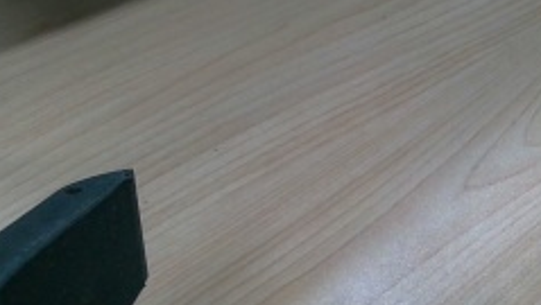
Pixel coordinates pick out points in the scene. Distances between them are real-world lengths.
> How far are pixel (179, 55) and pixel (318, 276) from each other?
The distance is about 5 inches.
> Is the wooden table located at (392, 114) set back farther from the camera than pixel (517, 170)? Write 1 for yes and 0 for no.
1
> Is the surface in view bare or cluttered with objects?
The visible surface is bare.
> Say whether pixel (130, 102) is located less than 19 inches from the camera that shot this. Write 1 for yes and 0 for no.
1
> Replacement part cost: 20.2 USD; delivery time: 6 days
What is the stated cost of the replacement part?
The stated cost of the replacement part is 20.2 USD.
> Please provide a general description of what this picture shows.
The picture shows a pale wood-grain surface with no objects resting on it, with a dark angular gripper part visible in the lower left corner.
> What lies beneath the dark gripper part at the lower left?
A light wood-grain surface lies beneath the dark gripper part.
> Pixel (179, 55): how much farther than pixel (318, 276)?
4 inches farther.
